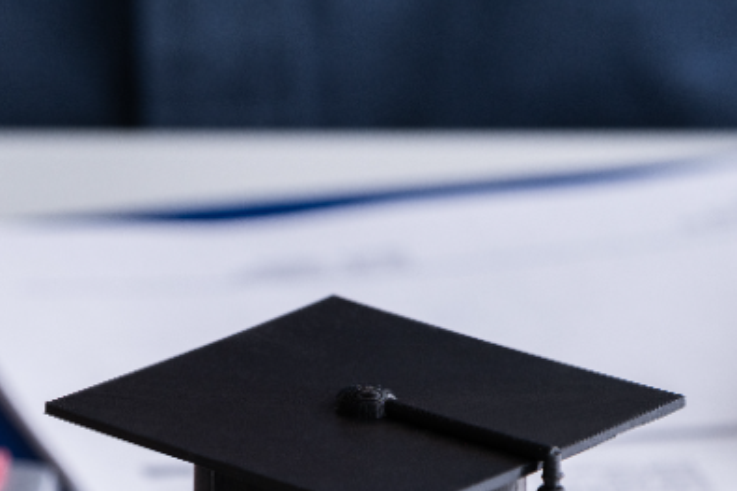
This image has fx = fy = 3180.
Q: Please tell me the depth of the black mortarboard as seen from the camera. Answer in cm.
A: 53.5
